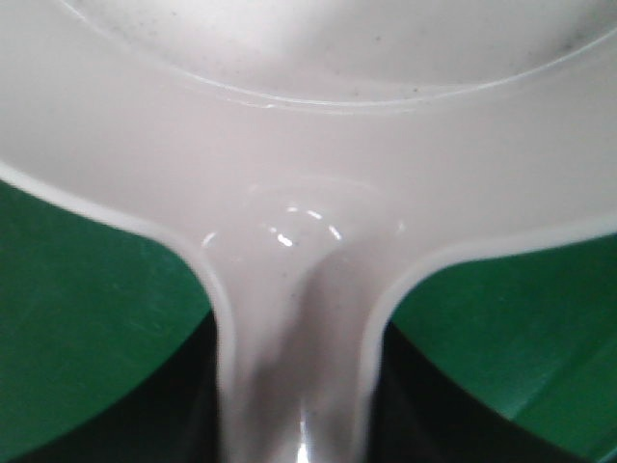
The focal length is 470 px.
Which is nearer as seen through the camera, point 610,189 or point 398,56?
point 610,189

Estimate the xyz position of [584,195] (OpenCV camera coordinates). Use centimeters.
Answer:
(6.6, -0.3, 10.9)

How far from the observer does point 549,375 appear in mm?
183

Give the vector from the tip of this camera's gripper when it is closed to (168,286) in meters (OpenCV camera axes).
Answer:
(-0.048, -0.001, 0.059)

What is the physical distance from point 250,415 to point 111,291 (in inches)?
4.06

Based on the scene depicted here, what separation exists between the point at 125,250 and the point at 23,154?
7.7cm

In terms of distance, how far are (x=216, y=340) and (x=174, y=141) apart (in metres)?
0.05

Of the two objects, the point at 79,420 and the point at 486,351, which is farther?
the point at 79,420

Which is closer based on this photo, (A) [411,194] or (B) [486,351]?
(A) [411,194]

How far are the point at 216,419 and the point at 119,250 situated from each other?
94mm

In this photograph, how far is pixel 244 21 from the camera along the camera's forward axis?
0.13 m

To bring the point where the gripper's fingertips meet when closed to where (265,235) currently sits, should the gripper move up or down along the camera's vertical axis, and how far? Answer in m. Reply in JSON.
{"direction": "up", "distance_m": 0.024}

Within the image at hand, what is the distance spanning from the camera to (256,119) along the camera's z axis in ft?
0.42

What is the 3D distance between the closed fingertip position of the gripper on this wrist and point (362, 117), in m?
0.06

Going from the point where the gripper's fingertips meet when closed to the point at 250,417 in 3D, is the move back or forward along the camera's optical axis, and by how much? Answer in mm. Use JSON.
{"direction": "back", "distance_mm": 19}

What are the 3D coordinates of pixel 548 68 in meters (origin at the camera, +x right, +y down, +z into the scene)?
(0.064, -0.036, 0.121)

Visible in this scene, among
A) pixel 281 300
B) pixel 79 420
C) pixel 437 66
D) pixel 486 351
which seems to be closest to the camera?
pixel 281 300

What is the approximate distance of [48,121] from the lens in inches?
4.21

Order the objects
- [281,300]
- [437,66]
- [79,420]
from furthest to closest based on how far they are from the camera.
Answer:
[79,420] > [437,66] > [281,300]

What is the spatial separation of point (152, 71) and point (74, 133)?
0.03m

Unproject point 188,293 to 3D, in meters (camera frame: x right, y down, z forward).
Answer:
(-0.040, 0.032, 0.180)

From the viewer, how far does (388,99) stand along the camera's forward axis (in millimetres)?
131

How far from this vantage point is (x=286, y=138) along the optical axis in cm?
12.2

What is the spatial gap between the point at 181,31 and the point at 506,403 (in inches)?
7.13

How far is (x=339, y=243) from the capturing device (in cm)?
11.1

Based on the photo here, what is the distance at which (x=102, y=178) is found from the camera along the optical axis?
108 millimetres

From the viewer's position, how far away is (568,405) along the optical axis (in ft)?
0.62
